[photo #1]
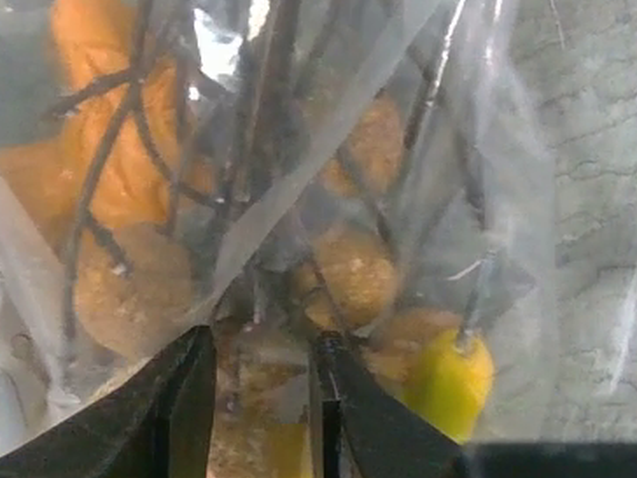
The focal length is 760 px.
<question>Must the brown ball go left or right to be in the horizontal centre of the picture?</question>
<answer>Right.</answer>
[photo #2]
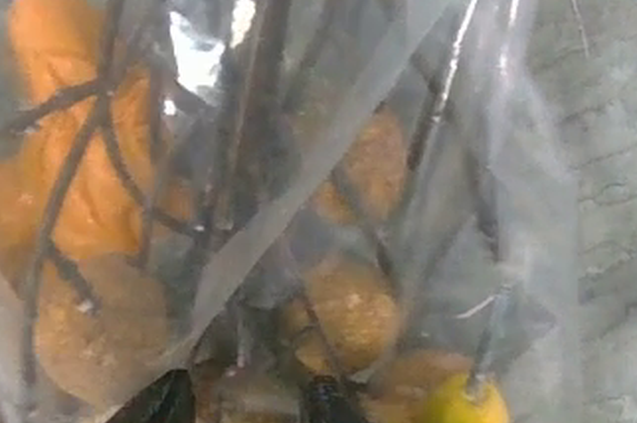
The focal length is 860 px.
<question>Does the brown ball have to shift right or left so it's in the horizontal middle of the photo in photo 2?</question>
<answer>Right.</answer>
